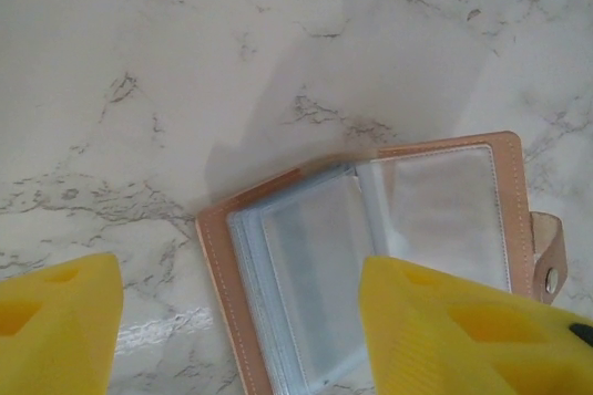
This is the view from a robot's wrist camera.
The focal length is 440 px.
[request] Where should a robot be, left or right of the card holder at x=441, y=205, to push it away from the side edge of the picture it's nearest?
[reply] right
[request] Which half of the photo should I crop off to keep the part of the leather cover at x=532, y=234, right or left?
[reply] left
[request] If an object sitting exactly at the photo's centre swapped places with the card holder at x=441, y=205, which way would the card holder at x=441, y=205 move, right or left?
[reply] left
